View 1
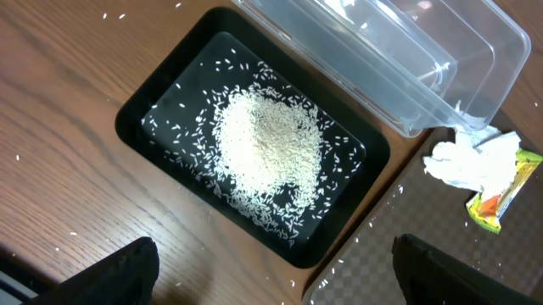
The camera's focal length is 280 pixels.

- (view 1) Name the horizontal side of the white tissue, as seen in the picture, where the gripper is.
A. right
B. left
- B.
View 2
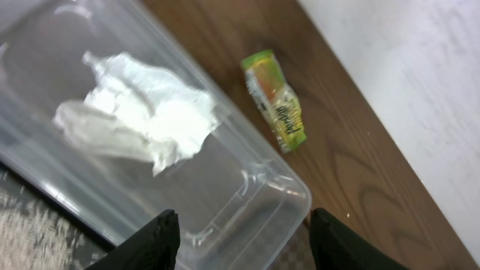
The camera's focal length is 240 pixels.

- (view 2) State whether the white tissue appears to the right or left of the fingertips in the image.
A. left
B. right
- A.
